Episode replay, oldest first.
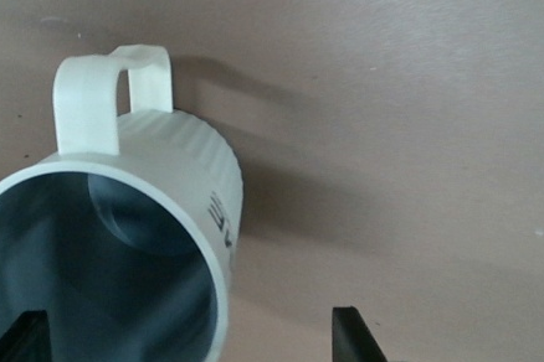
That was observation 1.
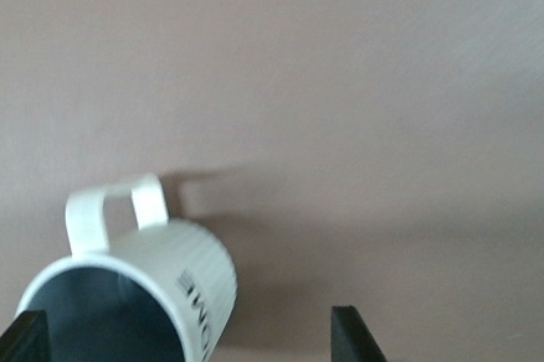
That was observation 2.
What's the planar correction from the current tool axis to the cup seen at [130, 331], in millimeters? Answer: Left: 39 mm, down: 52 mm
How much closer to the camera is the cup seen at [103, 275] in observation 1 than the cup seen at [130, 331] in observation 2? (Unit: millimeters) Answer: 51 mm
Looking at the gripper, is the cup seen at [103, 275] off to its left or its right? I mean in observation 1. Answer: Left
